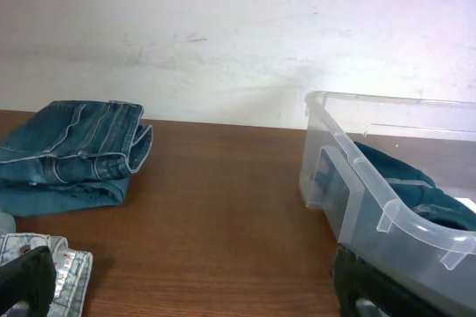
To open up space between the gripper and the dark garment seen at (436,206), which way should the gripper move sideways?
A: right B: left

B

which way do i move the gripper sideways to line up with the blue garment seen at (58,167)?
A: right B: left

B

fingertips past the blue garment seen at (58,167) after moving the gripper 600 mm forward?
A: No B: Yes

B

